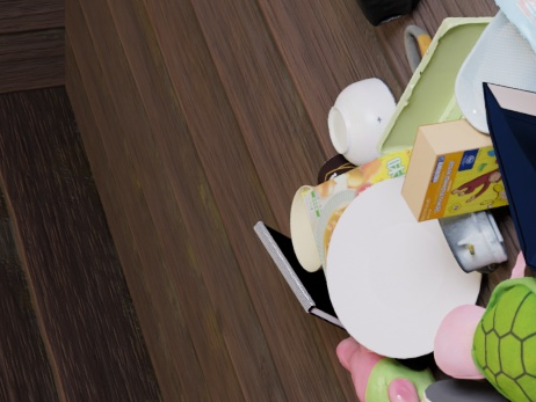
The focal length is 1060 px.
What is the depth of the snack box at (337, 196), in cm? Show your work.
Edge pixels: (407, 148), (302, 267)
Real span: about 19.1 cm
Span in pixels = sqrt((407 - 302)^2 + (267 - 148)^2) = 159 px
Distance = focal length * real span / span in pixels = 1060 * 19.1 / 159 = 127.3 cm
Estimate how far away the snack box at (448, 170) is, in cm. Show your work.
Edge pixels: (401, 193), (501, 175)
Real span: about 9.7 cm
Span in pixels = sqrt((501 - 401)^2 + (193 - 175)^2) = 102 px
Distance = focal length * real span / span in pixels = 1060 * 9.7 / 102 = 100.8 cm
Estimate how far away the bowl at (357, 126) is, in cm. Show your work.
Edge pixels: (362, 79), (362, 164)
Real span: about 10.7 cm
Span in pixels = 164 - 79 = 85 px
Distance = focal length * real span / span in pixels = 1060 * 10.7 / 85 = 133.4 cm
